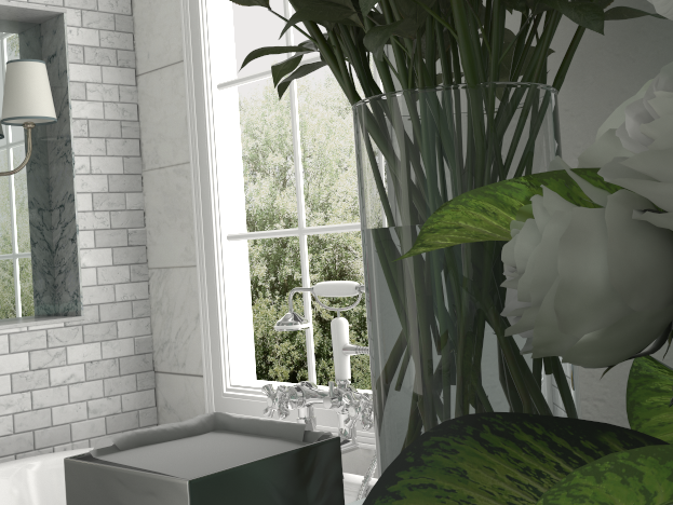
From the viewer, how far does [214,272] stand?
10.8 ft

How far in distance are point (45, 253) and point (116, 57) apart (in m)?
0.77

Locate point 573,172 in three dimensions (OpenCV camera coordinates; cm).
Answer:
(10, -3, 38)

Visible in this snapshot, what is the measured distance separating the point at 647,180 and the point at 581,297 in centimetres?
5

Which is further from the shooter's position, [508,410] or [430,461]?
[508,410]

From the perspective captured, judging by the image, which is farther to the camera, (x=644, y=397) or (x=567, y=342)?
(x=644, y=397)

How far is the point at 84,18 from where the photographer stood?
349 centimetres

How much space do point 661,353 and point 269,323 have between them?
10752mm

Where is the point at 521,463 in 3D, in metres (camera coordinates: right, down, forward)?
(0.07, 0.08, 0.38)

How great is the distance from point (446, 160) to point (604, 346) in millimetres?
202

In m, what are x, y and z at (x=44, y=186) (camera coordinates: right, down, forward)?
(-1.07, -0.25, 3.56)

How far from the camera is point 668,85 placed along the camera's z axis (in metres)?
0.35

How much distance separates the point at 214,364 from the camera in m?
3.34

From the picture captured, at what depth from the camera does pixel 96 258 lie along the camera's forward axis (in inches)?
137

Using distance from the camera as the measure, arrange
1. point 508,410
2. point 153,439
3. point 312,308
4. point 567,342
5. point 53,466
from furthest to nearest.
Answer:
1. point 312,308
2. point 53,466
3. point 153,439
4. point 508,410
5. point 567,342

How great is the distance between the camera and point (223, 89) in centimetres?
327

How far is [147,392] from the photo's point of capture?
142 inches

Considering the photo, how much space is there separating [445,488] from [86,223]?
325 cm

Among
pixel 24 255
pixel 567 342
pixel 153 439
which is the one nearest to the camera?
pixel 567 342

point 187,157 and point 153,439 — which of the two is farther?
point 187,157

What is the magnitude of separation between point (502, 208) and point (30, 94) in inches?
121

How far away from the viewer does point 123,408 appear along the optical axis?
139 inches

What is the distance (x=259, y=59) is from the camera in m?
11.3
